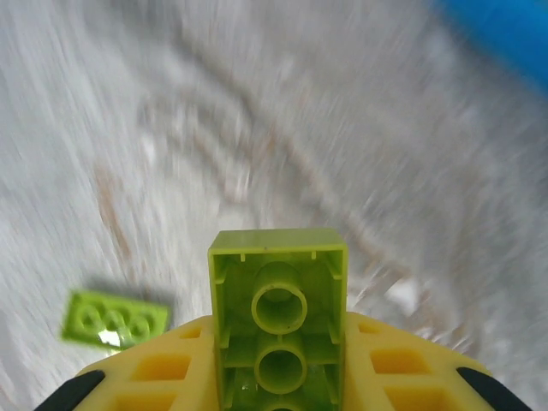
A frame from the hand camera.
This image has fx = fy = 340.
How much distance separates the camera from the lime green brick at 278,317?
Answer:
3.2 in
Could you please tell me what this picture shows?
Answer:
It shows a green toy brick between two yellow gripper fingers, with another green brick lying on a worn grey surface below.
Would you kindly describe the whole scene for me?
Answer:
A lime green toy brick is between two yellow gripper fingers with dark tips, and its hollow side with round tubes faces the camera. A second green brick lies at the lower left on a blurry, greyish surface with brown marks. Part of something bright blue can be seen in the top right corner, but it is too blurry and cut off to identify.
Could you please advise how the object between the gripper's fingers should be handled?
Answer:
Keep a steady, gentle grip on its two opposite sides so that it doesn't slip or twist.
